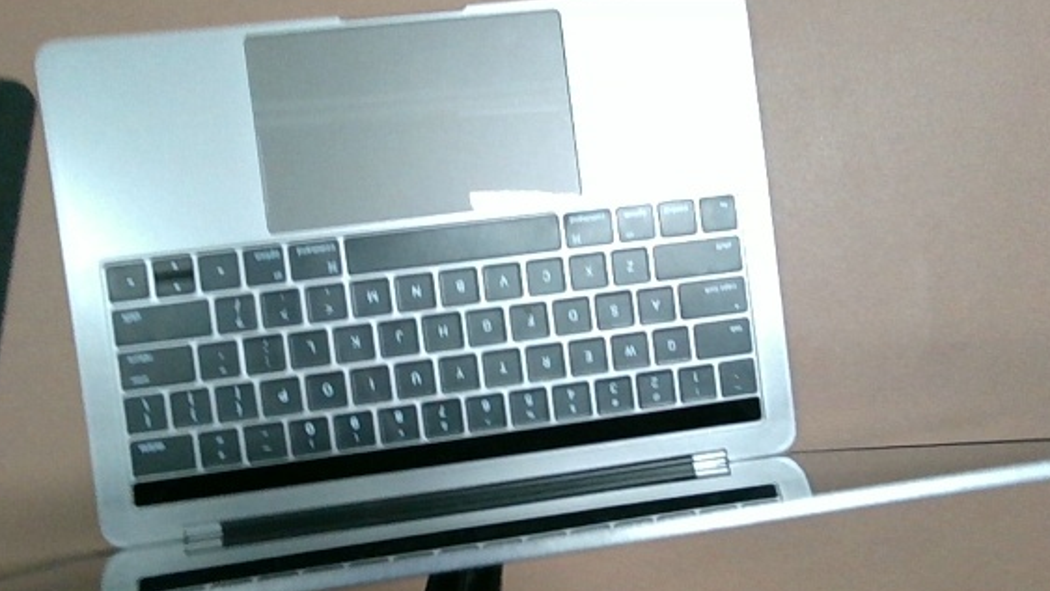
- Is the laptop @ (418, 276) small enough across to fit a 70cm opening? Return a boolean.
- true
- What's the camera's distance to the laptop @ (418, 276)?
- about 30.9cm
